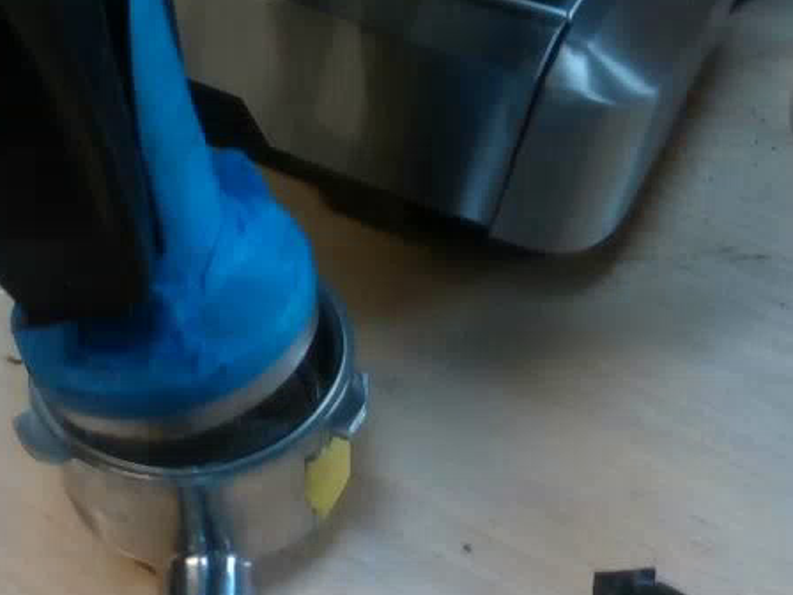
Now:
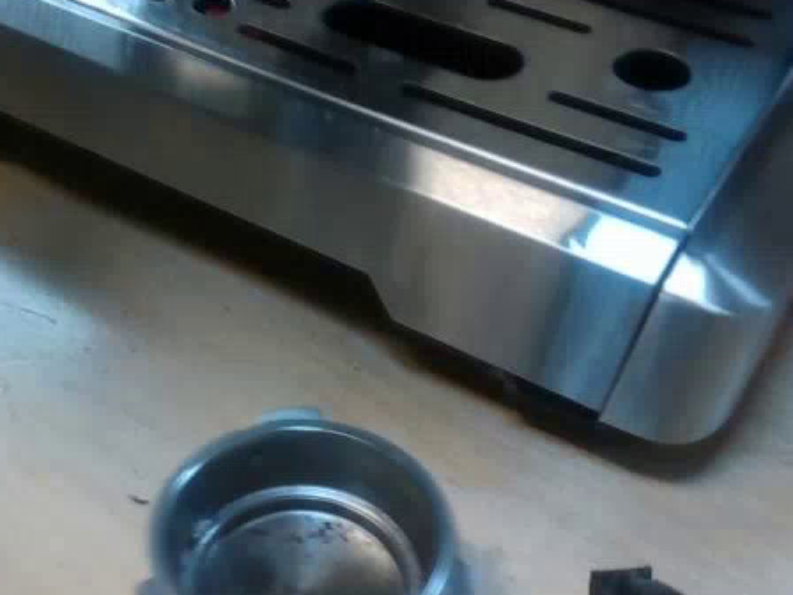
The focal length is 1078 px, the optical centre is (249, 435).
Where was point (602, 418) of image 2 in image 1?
[492, 233]
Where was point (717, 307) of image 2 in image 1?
[601, 97]
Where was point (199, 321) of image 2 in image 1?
hidden
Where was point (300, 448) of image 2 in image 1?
hidden
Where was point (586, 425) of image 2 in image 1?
[478, 245]
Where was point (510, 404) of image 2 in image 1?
[402, 233]
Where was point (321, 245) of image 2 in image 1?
[191, 73]
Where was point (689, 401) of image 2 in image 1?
[579, 203]
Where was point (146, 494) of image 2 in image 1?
hidden
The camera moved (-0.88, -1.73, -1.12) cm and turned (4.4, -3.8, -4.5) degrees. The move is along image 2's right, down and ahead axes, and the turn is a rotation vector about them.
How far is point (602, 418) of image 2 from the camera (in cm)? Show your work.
In image 1: (492, 233)
Lens distortion: small
With the camera's turn undone = (492, 233) rotated by (-4.4, 3.8, 4.5) degrees = (577, 337)
Shift in y = 337 − 418 = -81 px
Pixels from centre = 337 − 435 = -98 px
Depth = (focal length × move down − pixels from centre × move ahead) ÷ shift = (1078 × (-1.73) − (-98) × (-1.12)) ÷ (-81) = (-1864.94 − 109.76) ÷ (-81) = -1974.7 ÷ (-81) = 24.4 cm
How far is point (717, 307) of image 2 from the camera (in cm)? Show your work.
In image 1: (601, 97)
Lens distortion: small
With the camera's turn undone = (601, 97) rotated by (-4.4, 3.8, 4.5) degrees = (697, 210)
Shift in y = 210 − 307 = -97 px
Pixels from centre = 210 − 435 = -225 px
Depth = (focal length × move down − pixels from centre × move ahead) ÷ shift = (1078 × (-1.73) − (-225) × (-1.12)) ÷ (-97) = (-1864.94 − 252) ÷ (-97) = -2116.94 ÷ (-97) = 21.8 cm
